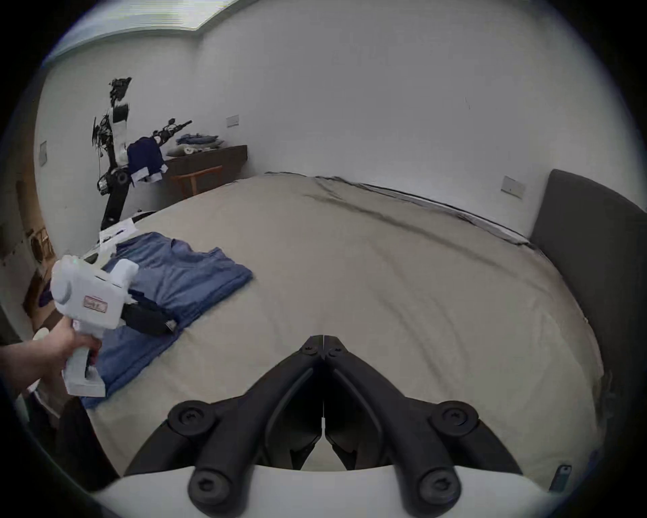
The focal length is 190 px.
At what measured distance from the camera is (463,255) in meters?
0.494

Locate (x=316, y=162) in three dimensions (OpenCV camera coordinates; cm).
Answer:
(-5.2, -69.1, 125.8)

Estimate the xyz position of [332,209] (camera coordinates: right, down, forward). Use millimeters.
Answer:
(36, -194, 725)

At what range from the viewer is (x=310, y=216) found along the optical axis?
2.160 ft

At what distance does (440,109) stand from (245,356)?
135.1 centimetres

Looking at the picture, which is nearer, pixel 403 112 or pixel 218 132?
pixel 403 112

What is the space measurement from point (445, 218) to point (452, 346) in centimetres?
69.8

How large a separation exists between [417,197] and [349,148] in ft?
1.760

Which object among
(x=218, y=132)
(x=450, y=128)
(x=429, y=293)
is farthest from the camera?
(x=218, y=132)

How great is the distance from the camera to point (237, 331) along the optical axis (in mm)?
273

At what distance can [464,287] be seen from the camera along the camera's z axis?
0.374 metres

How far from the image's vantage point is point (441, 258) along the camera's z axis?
1.539 ft

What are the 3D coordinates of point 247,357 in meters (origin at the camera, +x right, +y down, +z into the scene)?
(-0.108, 0.140, 0.238)

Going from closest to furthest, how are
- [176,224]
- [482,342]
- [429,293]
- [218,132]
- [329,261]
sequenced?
[482,342] < [429,293] < [329,261] < [176,224] < [218,132]

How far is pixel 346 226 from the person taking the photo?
60.0cm

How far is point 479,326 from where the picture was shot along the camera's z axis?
279mm

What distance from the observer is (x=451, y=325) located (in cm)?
28.8

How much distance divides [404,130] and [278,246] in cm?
102.6

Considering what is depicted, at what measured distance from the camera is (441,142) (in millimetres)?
836

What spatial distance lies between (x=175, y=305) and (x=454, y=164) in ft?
4.448

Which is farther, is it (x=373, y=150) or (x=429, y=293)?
(x=373, y=150)

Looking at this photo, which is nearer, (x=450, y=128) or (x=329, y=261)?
(x=329, y=261)

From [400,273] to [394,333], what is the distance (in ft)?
0.546
